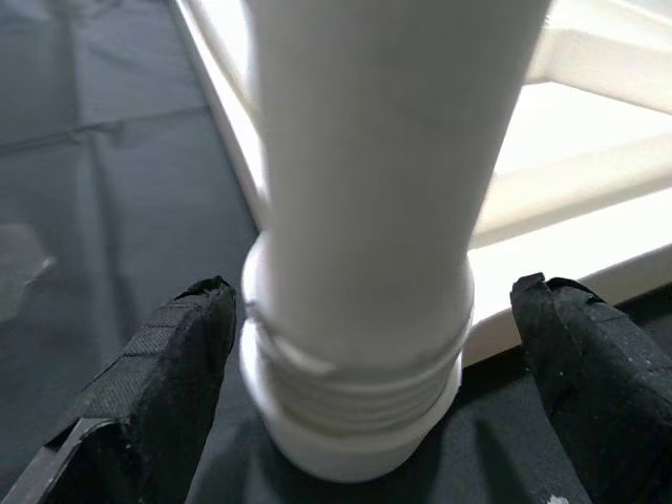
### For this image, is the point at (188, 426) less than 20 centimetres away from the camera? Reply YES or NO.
YES

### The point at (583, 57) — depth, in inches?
10.8 inches

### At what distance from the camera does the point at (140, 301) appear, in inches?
6.1 inches

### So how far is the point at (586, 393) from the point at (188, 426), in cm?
7.0 centimetres

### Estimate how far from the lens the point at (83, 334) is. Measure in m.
0.144 metres

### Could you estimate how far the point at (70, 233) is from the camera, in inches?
6.9 inches

